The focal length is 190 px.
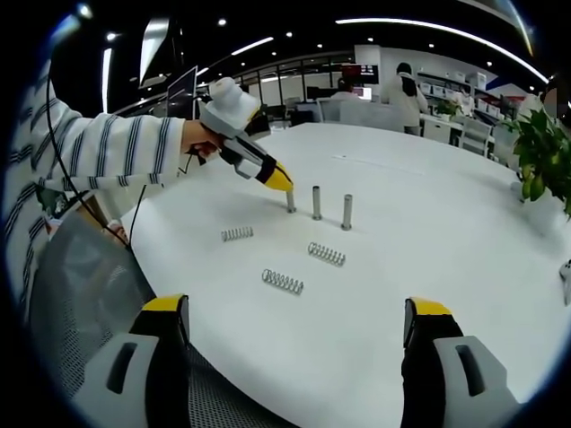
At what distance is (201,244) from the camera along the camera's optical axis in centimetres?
30.3

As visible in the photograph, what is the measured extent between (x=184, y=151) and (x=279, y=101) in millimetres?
5930

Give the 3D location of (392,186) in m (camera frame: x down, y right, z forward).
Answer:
(-0.066, 0.248, 0.389)

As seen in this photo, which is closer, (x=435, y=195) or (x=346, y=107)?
(x=435, y=195)

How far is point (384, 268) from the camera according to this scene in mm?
218

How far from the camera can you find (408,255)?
227 millimetres

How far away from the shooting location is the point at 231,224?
1.112 feet

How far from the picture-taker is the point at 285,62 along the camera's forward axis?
4.421 metres

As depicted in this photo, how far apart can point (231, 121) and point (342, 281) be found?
249mm

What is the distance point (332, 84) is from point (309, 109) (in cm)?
131.6

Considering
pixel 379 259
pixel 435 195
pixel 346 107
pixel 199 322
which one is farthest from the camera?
pixel 346 107

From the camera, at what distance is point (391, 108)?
102.1 centimetres

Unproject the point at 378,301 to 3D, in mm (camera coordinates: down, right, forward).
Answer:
(99, 105, 182)

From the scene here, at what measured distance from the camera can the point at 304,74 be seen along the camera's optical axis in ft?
14.714

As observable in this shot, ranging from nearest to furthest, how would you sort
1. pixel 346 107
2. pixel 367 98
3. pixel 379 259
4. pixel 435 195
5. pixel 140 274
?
1. pixel 379 259
2. pixel 140 274
3. pixel 435 195
4. pixel 346 107
5. pixel 367 98

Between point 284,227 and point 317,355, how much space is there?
0.207 meters

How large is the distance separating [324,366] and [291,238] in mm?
192

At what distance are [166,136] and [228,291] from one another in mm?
233

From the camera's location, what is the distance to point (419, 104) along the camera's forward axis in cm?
167.7

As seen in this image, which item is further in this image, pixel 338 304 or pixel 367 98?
pixel 367 98

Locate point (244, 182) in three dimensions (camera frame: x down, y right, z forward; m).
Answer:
(-0.082, -0.107, 0.484)

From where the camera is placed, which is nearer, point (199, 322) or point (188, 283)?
point (199, 322)

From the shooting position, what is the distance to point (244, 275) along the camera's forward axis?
240mm
